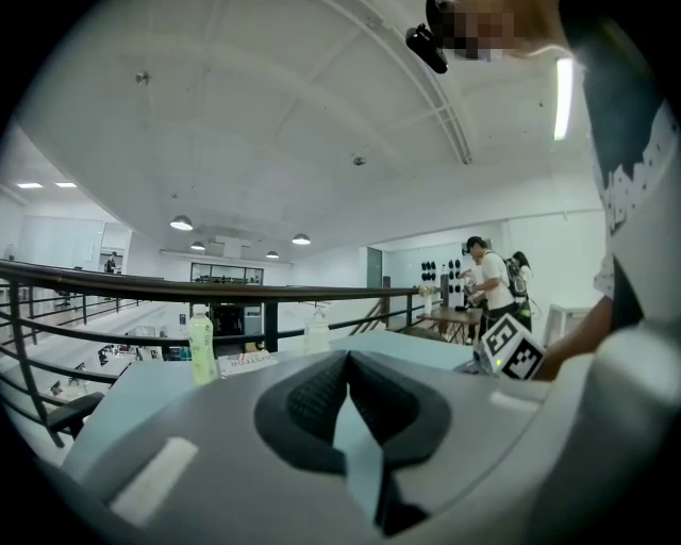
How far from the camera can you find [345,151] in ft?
10.462

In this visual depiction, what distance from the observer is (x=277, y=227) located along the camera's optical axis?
6873mm

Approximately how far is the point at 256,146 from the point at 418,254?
20.304 feet

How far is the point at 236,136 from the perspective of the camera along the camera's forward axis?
2.407 metres

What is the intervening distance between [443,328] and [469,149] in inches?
160.18

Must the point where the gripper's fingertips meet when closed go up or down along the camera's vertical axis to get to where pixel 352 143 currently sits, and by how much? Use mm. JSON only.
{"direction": "up", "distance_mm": 2861}

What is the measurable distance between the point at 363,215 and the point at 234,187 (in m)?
4.158

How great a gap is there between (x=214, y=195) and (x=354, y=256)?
206.46 inches

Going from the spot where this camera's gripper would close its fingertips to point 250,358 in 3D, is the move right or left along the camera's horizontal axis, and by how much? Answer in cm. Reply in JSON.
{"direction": "left", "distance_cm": 32.4}

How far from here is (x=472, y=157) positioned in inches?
103.25

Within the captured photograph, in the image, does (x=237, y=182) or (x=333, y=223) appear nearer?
(x=237, y=182)

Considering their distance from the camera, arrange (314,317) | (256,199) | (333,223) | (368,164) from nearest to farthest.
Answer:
(314,317)
(368,164)
(256,199)
(333,223)

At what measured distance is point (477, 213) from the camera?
288.1 centimetres

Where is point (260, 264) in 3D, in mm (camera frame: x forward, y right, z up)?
(6293, -3568, 315)

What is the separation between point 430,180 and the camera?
3583 millimetres

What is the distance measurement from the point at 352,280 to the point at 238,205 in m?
4.938

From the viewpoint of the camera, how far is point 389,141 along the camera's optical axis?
283.1 cm

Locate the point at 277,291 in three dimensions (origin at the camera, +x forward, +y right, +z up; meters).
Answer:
(0.702, -0.311, -0.088)

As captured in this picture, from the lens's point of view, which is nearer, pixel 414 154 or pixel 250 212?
pixel 414 154

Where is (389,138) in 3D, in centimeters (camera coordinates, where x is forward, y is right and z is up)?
(277.7, 95.4, 283.6)

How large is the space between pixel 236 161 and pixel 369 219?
159.54 inches

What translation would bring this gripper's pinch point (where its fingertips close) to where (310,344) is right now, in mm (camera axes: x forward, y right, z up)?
(407, -127, -195)

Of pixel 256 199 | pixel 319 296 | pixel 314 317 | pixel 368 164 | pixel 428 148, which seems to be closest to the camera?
pixel 314 317

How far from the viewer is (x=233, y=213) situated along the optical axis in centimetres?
528.3

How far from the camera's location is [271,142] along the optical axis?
2753 mm

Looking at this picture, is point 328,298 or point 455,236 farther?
point 455,236

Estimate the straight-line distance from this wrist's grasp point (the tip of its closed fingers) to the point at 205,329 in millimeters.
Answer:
467
